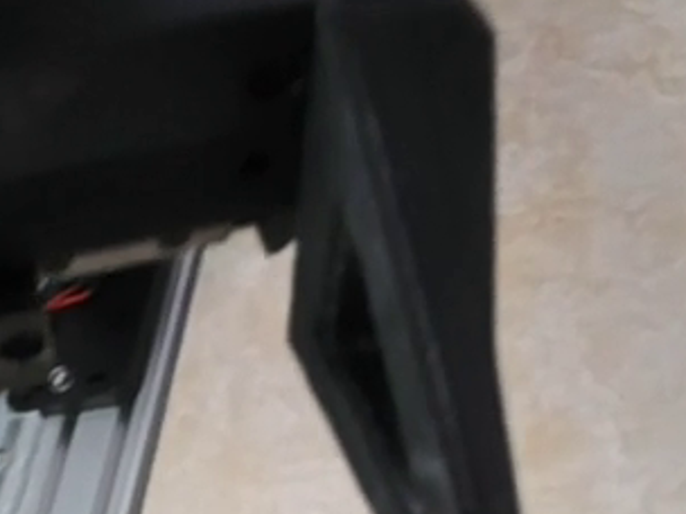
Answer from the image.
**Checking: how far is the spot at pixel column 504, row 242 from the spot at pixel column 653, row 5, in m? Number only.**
0.16

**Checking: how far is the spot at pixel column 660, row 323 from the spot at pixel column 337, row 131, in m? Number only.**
0.31

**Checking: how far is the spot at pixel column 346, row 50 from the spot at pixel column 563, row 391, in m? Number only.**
0.30

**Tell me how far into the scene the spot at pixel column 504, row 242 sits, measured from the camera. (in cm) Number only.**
48

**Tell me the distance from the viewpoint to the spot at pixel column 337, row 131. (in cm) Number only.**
14

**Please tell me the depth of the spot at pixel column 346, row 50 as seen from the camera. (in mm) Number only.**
138

